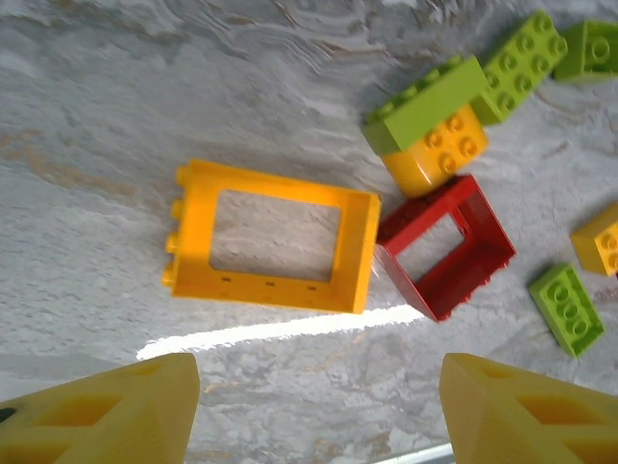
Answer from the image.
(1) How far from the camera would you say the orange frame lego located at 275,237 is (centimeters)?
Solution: That's 21.6 cm.
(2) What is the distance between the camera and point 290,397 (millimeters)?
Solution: Point 290,397 sits about 231 mm away.
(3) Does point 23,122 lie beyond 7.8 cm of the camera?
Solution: Yes.
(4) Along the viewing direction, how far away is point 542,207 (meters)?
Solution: That's 0.259 m.
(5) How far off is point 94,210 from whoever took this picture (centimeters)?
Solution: 19.1 cm or so.
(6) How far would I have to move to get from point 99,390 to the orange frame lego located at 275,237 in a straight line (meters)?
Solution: Best guess: 0.149 m.
